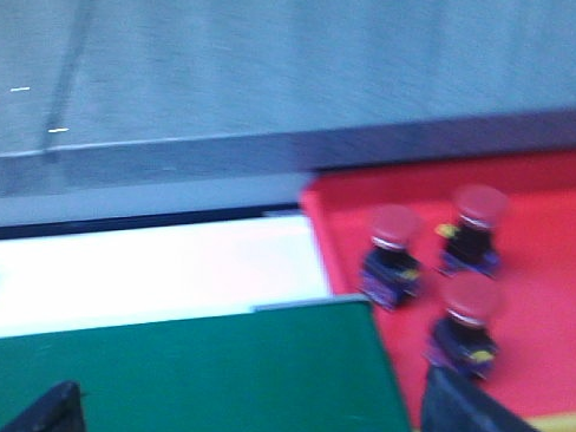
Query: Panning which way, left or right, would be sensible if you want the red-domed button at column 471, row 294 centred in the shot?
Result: Right
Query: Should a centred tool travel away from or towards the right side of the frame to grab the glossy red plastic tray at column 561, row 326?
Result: Towards
